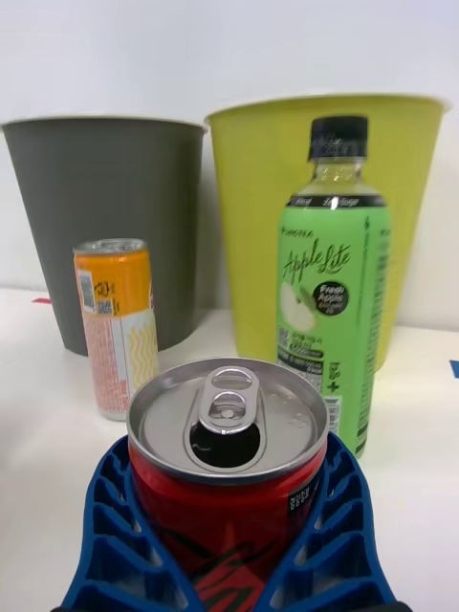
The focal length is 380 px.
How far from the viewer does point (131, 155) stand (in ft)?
1.043

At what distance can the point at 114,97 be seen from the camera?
0.478 metres

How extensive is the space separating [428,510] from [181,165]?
328mm

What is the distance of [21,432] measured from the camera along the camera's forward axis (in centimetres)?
28.2

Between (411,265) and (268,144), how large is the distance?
266 mm

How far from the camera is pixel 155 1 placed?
42.5 cm

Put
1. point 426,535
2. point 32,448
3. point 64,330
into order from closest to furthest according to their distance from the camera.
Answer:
point 426,535 < point 32,448 < point 64,330

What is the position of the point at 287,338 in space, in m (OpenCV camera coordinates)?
(0.035, 0.019, 0.223)

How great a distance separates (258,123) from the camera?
26.7 centimetres

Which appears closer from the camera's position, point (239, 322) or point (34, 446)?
point (34, 446)

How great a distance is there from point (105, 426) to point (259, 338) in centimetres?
15.3

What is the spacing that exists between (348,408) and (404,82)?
0.348 meters

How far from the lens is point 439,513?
0.677 ft

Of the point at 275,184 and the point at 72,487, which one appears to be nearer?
the point at 72,487

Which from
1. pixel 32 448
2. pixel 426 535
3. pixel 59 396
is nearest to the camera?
pixel 426 535

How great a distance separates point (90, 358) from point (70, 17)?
0.444 m

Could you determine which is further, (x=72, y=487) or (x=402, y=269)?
(x=402, y=269)

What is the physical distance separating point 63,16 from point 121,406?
0.487 meters

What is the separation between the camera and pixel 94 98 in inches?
19.17

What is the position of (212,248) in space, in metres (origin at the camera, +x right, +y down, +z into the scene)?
(-0.021, -0.078, 0.500)

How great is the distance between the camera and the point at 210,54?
0.426 metres

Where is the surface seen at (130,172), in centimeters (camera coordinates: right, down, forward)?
(-8.5, -11.7, 32.4)

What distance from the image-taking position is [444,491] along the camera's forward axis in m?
0.220
